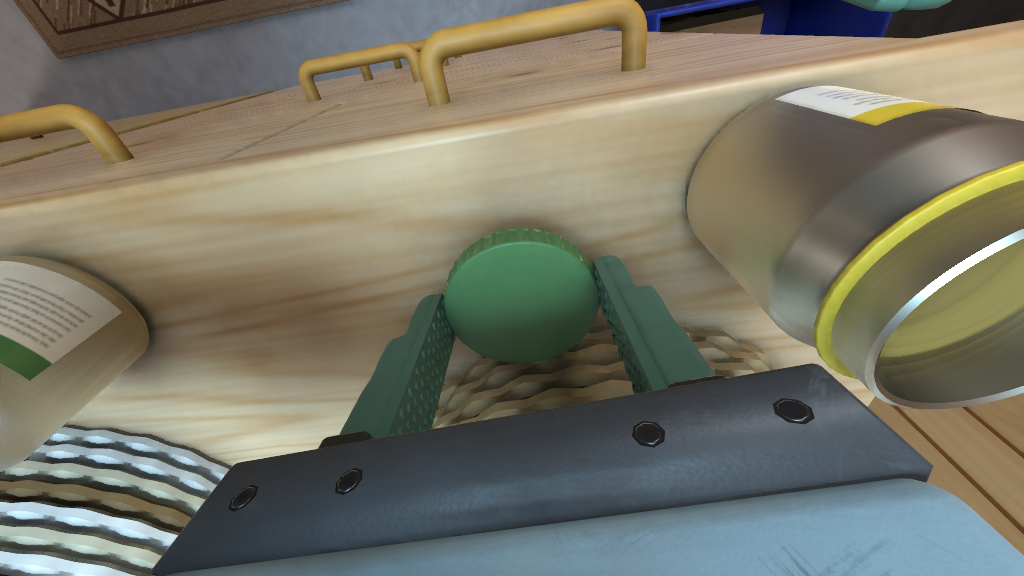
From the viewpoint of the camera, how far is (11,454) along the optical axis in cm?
13.7

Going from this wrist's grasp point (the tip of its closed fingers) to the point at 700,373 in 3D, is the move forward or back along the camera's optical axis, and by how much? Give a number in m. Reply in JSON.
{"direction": "back", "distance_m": 0.074}

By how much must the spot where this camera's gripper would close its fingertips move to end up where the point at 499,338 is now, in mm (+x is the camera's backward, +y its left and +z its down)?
(-2, 9, 18)

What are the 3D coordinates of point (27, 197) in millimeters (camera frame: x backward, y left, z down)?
(-158, 211, -39)

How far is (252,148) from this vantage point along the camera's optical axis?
0.659 ft

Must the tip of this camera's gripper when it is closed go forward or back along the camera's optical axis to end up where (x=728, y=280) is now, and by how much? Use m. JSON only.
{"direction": "forward", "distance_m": 0.024}

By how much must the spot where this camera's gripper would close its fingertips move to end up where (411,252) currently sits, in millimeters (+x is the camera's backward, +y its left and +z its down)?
(-12, 50, -20)

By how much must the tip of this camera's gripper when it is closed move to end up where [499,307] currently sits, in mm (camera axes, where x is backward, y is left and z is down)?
(8, 9, 4)

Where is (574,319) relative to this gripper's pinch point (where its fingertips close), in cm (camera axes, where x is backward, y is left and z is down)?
(0.3, -2.2, 0.9)

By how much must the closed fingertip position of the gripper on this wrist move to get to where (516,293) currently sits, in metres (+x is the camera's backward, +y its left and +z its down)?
(0.012, 0.002, -0.001)

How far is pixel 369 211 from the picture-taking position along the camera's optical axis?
153mm

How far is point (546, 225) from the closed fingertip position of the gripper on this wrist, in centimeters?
3.3

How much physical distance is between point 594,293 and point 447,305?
5.8 centimetres

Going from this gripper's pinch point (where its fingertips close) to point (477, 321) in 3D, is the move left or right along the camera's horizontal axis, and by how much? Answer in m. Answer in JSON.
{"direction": "left", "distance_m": 0.018}

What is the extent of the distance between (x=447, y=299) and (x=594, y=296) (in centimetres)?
5.8

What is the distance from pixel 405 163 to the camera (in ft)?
0.464

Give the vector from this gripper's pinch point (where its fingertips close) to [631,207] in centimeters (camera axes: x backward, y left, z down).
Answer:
(-0.1, -4.7, -3.8)

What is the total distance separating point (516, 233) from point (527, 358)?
6.0 centimetres

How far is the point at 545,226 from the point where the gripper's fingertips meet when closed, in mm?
33

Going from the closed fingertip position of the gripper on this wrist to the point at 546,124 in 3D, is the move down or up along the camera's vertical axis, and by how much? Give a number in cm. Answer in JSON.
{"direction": "up", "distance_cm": 6.4}
